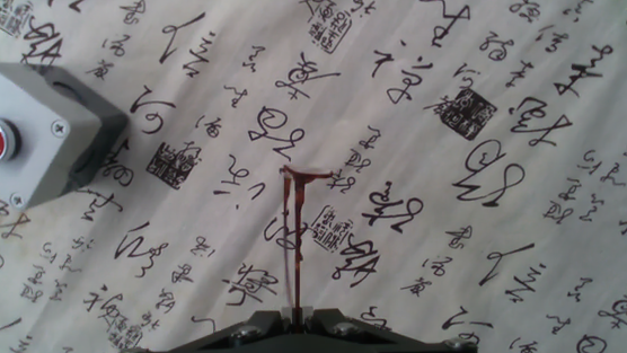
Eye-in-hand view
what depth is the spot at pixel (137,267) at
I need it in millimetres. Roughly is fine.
421mm
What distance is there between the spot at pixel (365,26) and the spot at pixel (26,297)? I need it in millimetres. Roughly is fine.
360mm
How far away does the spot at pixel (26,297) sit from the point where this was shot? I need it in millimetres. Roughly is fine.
435mm
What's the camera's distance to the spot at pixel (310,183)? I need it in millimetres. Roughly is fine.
394mm
